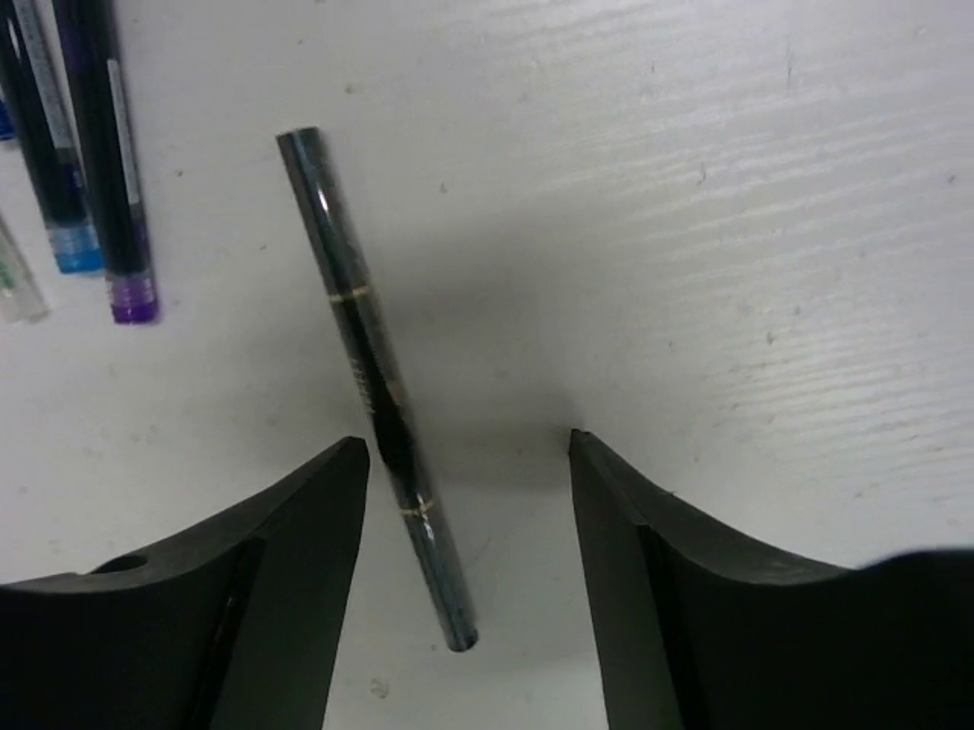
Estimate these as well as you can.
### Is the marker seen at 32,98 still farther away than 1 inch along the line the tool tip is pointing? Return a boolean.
True

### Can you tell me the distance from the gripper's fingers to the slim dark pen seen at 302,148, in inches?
3.1 inches

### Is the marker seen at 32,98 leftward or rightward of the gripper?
Left

